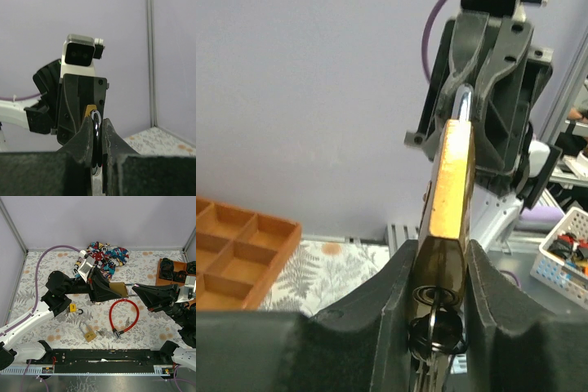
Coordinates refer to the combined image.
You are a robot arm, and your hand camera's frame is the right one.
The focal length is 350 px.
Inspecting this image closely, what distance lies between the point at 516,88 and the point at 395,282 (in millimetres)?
169

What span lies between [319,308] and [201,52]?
47.0cm

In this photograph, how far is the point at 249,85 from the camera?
26.10 inches

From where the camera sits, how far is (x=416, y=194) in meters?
0.819

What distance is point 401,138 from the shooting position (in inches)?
29.13

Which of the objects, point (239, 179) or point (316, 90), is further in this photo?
point (239, 179)

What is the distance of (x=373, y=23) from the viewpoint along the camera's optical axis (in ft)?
2.020

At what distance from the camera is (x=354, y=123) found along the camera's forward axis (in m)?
0.714

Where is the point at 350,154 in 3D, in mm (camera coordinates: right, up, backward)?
(-82, 87, -751)

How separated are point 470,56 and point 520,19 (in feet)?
0.233

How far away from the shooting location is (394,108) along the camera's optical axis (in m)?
0.703

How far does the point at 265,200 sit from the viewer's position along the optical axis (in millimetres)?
798

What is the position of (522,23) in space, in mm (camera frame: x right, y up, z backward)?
(84, 112, -217)

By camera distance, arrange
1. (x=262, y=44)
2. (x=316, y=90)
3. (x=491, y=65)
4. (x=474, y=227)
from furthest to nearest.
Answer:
(x=316, y=90), (x=262, y=44), (x=474, y=227), (x=491, y=65)

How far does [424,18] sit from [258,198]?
0.497 m

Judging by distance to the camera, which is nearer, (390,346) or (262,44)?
(390,346)

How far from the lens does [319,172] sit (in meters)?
0.771
